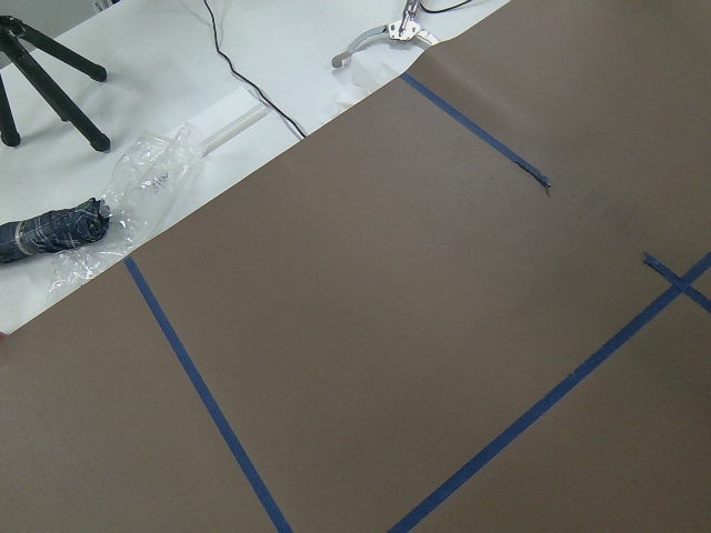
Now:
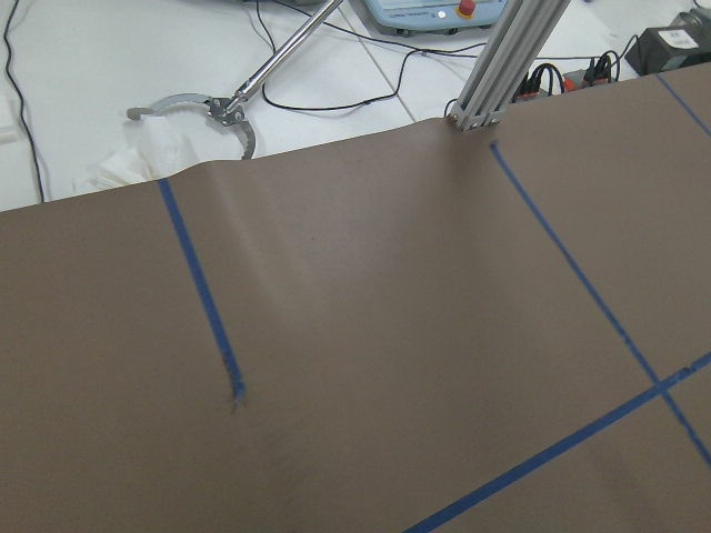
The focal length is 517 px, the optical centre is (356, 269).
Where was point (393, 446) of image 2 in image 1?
[689, 179]
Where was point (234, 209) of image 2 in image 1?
[467, 70]
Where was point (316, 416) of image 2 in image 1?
[612, 179]
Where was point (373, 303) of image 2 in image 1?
[615, 91]
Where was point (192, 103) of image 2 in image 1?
[373, 37]
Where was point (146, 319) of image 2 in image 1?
[447, 160]
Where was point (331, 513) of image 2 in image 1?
[662, 234]
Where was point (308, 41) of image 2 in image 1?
out of view
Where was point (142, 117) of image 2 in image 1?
[344, 61]
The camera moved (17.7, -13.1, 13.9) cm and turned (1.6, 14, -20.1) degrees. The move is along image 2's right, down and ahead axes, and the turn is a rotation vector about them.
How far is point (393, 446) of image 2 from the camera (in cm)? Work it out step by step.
In image 1: (689, 179)
Lens distortion: small
Without the rotation = (689, 179) rotated by (-1.6, -14, 20.1) degrees = (540, 288)
Parallax in y = 288 - 446 = -158 px
Pixels from centre = 288 - 269 = 19 px
Depth = (focal length · move down - pixels from centre · move ahead) / parallax = (517 · (-13.1) - 19 · 13.9) / (-158) = (-6772.7 - 264.1) / (-158) = -7036.8 / (-158) = 44.5 cm
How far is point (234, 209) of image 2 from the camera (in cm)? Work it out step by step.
In image 1: (467, 70)
Lens distortion: small
Without the rotation = (467, 70) rotated by (-1.6, -14, 20.1) degrees = (397, 119)
Parallax in x = 397 - 234 = 163 px
Pixels from centre = 397 - 356 = 41 px
Depth = (focal length · move right - pixels from centre · move ahead) / parallax = (517 · 17.7 - 41 · 13.9) / 163 = (9150.9 - 569.9) / 163 = 8581 / 163 = 52.6 cm
